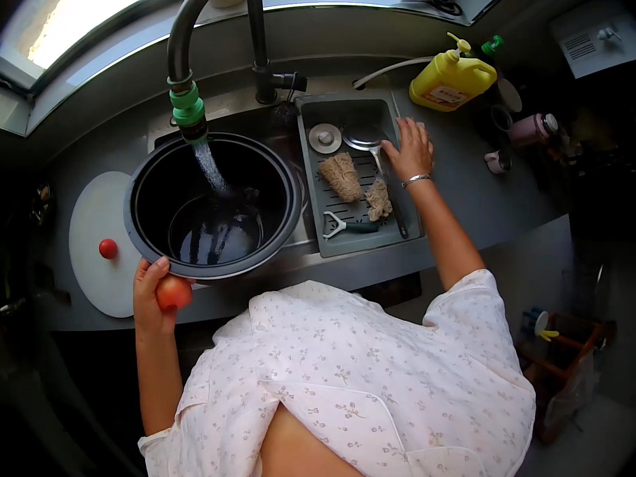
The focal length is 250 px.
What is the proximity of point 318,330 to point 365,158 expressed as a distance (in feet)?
1.635

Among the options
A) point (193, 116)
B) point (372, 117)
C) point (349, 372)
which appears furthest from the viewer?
point (372, 117)

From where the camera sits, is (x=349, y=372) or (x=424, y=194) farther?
(x=424, y=194)

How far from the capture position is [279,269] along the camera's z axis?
0.617 metres

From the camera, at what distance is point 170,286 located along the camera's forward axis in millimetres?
274

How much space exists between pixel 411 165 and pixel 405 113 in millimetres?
256

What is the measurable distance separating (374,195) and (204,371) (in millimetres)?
538

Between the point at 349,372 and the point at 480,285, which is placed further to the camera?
the point at 480,285

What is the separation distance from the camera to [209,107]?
50.2cm

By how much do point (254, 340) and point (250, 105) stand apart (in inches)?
19.64

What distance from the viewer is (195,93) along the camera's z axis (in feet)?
0.703

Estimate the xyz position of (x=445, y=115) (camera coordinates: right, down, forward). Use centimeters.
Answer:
(37.0, -36.1, 58.1)

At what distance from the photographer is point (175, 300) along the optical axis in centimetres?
27.3

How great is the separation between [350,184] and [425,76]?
333mm

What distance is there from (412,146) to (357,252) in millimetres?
263

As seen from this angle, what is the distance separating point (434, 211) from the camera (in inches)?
15.04

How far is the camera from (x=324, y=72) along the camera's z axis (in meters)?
0.510

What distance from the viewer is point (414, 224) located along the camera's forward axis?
56.5cm

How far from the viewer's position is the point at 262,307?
0.330 metres

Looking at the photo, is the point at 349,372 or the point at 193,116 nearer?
the point at 349,372

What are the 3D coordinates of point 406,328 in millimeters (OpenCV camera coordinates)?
(105, 109, 268)

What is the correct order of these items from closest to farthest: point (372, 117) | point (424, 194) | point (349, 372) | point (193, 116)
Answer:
point (349, 372)
point (193, 116)
point (424, 194)
point (372, 117)

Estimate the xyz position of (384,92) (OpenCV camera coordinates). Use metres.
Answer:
(0.170, -0.383, 0.543)
